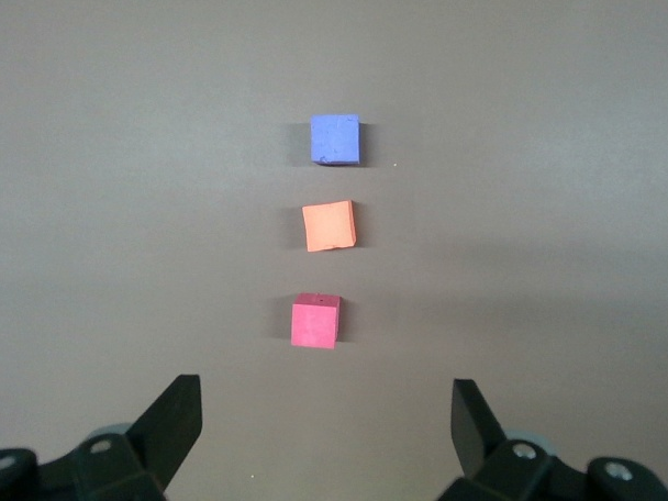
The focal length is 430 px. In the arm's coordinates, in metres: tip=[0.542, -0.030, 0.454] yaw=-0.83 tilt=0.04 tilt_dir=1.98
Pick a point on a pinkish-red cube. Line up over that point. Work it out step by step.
Pinkish-red cube: at (314, 322)
Where the gripper would land: (358, 260)
Error right in the picture ≈ -0.060 m
Error up in the picture ≈ -0.077 m
Picture right, in the arm's axes = (cos(yaw), sin(yaw)) = (cos(-0.83), sin(-0.83)) = (0.675, -0.738)
Picture up, in the arm's axes = (-sin(yaw), cos(yaw)) = (0.738, 0.675)
Move = error right × picture right + error up × picture up = -0.060 × (0.675, -0.738) + (-0.077) × (0.738, 0.675) = (-0.097, -0.008) m
Goal = tip + move = (0.542, -0.030) + (-0.097, -0.008) = (0.445, -0.038) m
Distance to move = √((-0.097)² + (-0.008)²) = 0.097 m
Lined up to begin with (within 0.02 m)? 0.097 ≥ 0.02, so no
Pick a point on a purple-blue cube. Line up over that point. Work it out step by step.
Purple-blue cube: at (336, 140)
Where the gripper would land: (358, 260)
Error right in the picture ≈ -0.023 m
Error up in the picture ≈ 0.163 m
Picture right, in the arm's axes = (cos(yaw), sin(yaw)) = (cos(-0.83), sin(-0.83)) = (0.675, -0.738)
Picture up, in the arm's axes = (-sin(yaw), cos(yaw)) = (0.738, 0.675)
Move = error right × picture right + error up × picture up = -0.023 × (0.675, -0.738) + 0.163 × (0.738, 0.675) = (0.105, 0.127) m
Goal = tip + move = (0.542, -0.030) + (0.105, 0.127) = (0.647, 0.097) m
Distance to move = √(0.105² + 0.127²) = 0.165 m
Lined up to begin with (within 0.02 m)? 0.165 ≥ 0.02, so no
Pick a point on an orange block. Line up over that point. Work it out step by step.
Orange block: at (330, 227)
Where the gripper would land: (358, 260)
Error right in the picture ≈ -0.035 m
Error up in the picture ≈ 0.051 m
Picture right, in the arm's axes = (cos(yaw), sin(yaw)) = (cos(-0.83), sin(-0.83)) = (0.675, -0.738)
Picture up, in the arm's axes = (-sin(yaw), cos(yaw)) = (0.738, 0.675)
Move = error right × picture right + error up × picture up = -0.035 × (0.675, -0.738) + 0.051 × (0.738, 0.675) = (0.014, 0.060) m
Goal = tip + move = (0.542, -0.030) + (0.014, 0.060) = (0.556, 0.030) m
Distance to move = √(0.014² + 0.060²) = 0.062 m
Lined up to begin with (within 0.02 m)? 0.062 ≥ 0.02, so no
